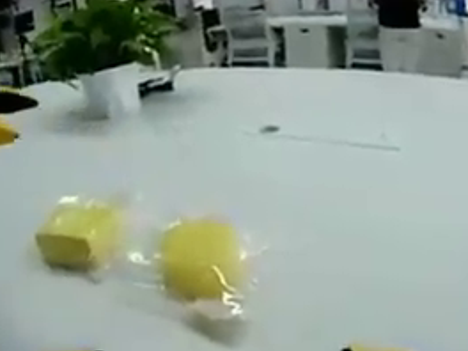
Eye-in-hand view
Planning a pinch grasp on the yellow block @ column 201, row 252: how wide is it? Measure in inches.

2.9

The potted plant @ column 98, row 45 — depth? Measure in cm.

78.5

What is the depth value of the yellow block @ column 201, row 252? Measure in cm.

33.0

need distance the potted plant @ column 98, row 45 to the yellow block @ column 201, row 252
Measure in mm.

653

